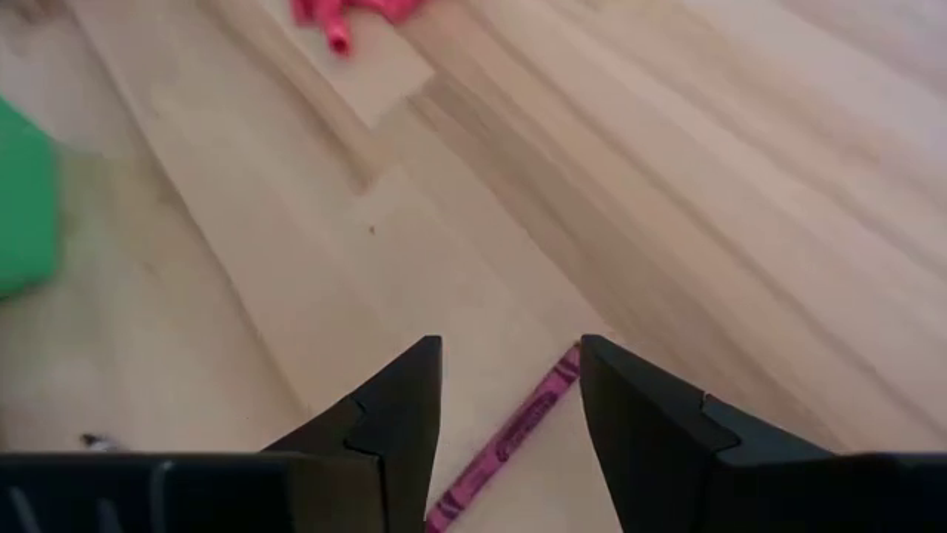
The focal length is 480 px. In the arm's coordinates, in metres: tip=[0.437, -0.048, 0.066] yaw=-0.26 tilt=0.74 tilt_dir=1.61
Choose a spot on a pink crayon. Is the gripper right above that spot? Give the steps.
Pink crayon: at (560, 378)
Spot straight below the gripper: (548, 385)
Gap right in the picture ≈ 0.004 m
Gap up in the picture ≈ 0.003 m
Picture right, in the arm's axes = (cos(yaw), sin(yaw)) = (cos(-0.26), sin(-0.26)) = (0.966, -0.257)
Picture up, in the arm's axes = (-sin(yaw), cos(yaw)) = (0.257, 0.966)
Move = gap right × picture right + gap up × picture up = 0.004 × (0.966, -0.257) + 0.003 × (0.257, 0.966) = (0.005, 0.002) m
Goal = tip + move = (0.437, -0.048) + (0.005, 0.002) = (0.442, -0.046) m
Distance to move = √(0.005² + 0.002²) = 0.005 m
Lined up (within 0.02 m)? 0.005 < 0.02, so yes
